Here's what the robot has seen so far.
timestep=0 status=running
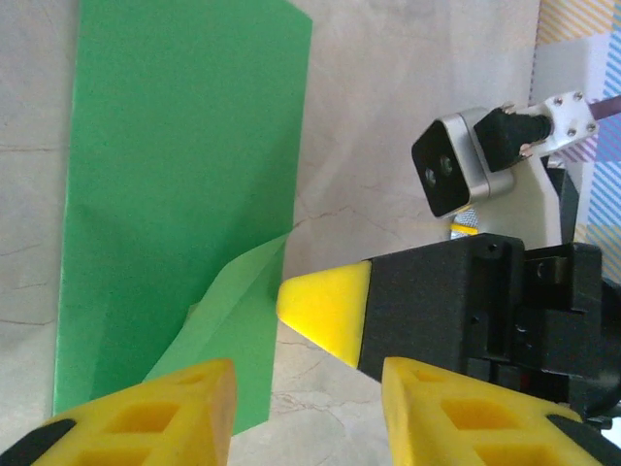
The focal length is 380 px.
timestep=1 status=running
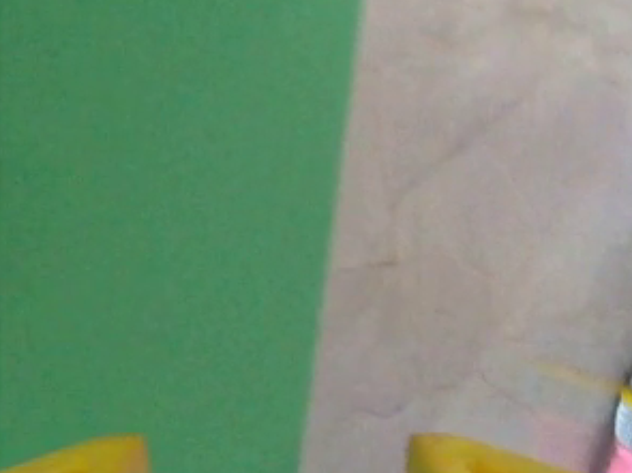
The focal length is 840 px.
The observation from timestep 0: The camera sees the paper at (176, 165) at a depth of 13.9 cm.
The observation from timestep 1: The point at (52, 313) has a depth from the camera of 12.7 cm.
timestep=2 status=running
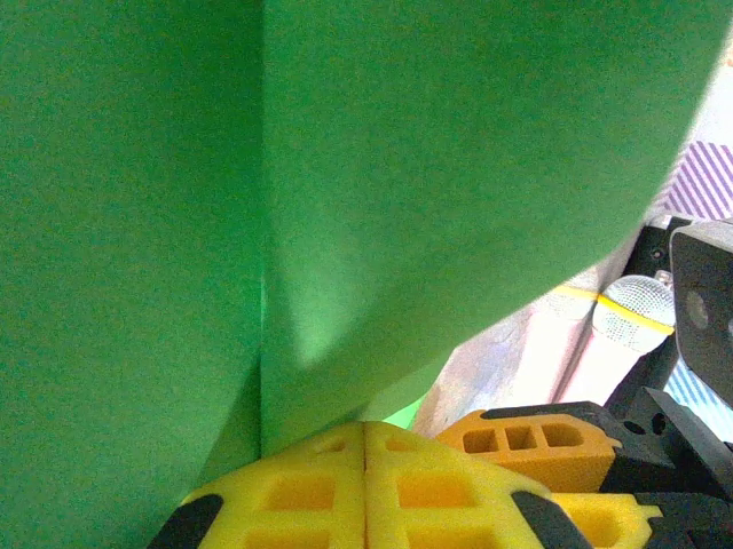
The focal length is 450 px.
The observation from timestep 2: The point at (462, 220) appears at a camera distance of 6.9 cm.
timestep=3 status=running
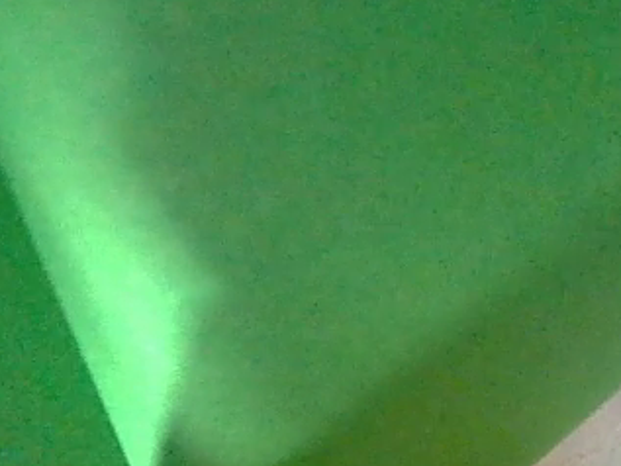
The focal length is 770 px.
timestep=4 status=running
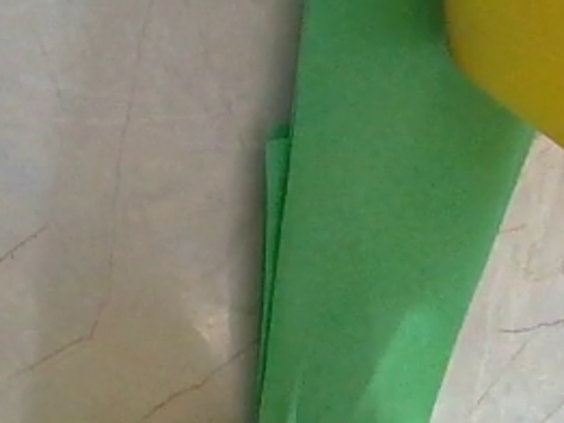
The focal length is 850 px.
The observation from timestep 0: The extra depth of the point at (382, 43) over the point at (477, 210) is 6.0 cm.
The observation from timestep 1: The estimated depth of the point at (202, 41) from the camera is 13.6 cm.
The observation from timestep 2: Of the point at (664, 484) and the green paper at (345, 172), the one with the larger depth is the point at (664, 484).
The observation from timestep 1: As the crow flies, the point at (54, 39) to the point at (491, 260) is 19.3 cm.
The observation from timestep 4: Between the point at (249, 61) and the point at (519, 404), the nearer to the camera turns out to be the point at (249, 61).
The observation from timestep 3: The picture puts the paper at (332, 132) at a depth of 6.1 cm.
